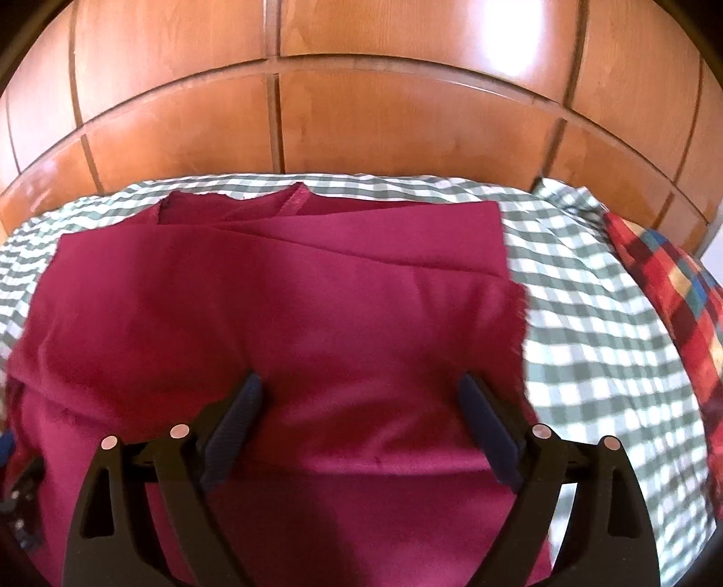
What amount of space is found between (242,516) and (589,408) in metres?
0.20

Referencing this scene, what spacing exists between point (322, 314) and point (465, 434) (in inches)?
3.26

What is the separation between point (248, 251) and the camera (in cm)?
14.5

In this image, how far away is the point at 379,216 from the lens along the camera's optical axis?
0.17 meters

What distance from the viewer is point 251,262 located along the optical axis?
0.464ft

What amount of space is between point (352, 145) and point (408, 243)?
0.772ft

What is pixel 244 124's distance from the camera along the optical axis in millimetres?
294

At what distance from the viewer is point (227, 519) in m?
0.08

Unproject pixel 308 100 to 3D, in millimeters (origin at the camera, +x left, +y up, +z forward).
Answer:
(67, 252, 275)

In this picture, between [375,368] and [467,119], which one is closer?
[375,368]

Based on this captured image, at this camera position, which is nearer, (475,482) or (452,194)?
(475,482)

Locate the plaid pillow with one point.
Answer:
[668, 298]

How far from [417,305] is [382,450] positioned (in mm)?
71

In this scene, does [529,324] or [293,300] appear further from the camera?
[529,324]

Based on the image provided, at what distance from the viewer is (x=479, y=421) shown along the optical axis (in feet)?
0.29

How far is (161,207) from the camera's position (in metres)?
0.20

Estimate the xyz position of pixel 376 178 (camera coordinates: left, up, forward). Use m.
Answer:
(-0.014, 0.135, 0.281)

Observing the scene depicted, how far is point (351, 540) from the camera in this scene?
0.250ft
